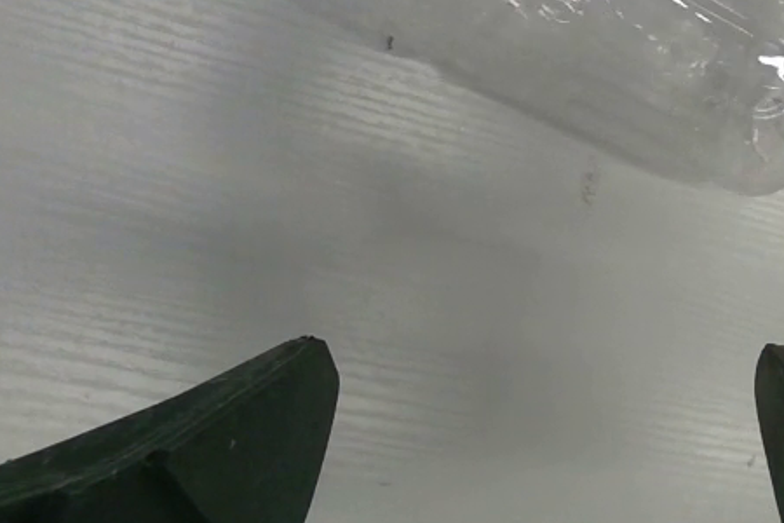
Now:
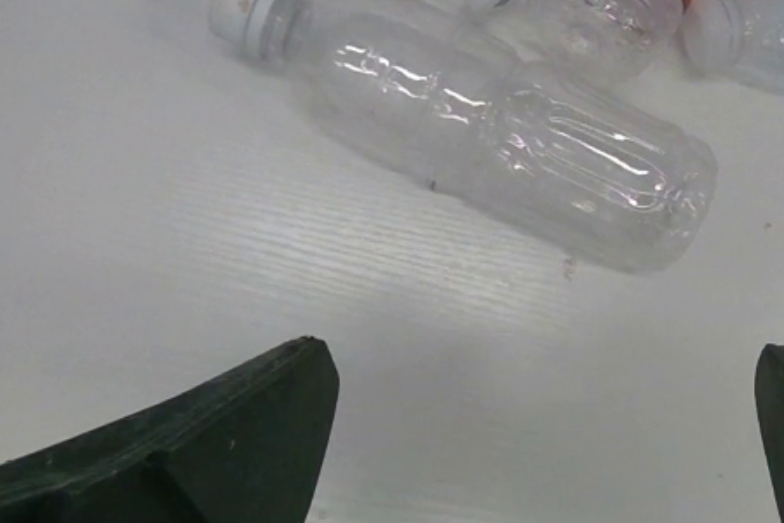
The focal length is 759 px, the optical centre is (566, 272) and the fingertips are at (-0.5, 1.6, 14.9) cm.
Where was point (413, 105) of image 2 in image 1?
out of view
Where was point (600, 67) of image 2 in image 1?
out of view
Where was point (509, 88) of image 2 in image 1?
out of view
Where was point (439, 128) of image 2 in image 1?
out of view
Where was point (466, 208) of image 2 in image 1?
[445, 84]
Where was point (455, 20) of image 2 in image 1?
out of view
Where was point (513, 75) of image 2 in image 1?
out of view
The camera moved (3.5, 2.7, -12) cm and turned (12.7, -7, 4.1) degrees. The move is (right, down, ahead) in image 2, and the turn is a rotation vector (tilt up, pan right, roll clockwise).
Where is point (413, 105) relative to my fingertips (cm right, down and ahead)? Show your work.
Same point in image 1: out of view, so can't triangulate
Depth by eye ≈ 32.9 cm
Right of the camera = (x - centre x) * depth / focal length = (413 - 566) * 32.9 / 759 = -6.6 cm
Down from the camera = (y - centre y) * depth / focal length = (105 - 272) * 32.9 / 759 = -7.2 cm
From the fingertips = (right, down, depth) - fingertips = (-6.6, -7.2, 32.9) - (-0.5, 1.6, 14.9) = (-6.1, -8.8, 18.0) cm
Would closing now pinch that exact spot? no
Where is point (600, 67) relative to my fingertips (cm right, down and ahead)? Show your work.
Same point in image 1: out of view, so can't triangulate
Depth by eye ≈ 33.7 cm
Right of the camera = (x - centre x) * depth / focal length = (600 - 566) * 33.7 / 759 = 1.5 cm
Down from the camera = (y - centre y) * depth / focal length = (67 - 272) * 33.7 / 759 = -9.1 cm
From the fingertips = (right, down, depth) - fingertips = (1.5, -9.1, 33.7) - (-0.5, 1.6, 14.9) = (2.0, -10.7, 18.8) cm
Would closing now pinch that exact spot? no
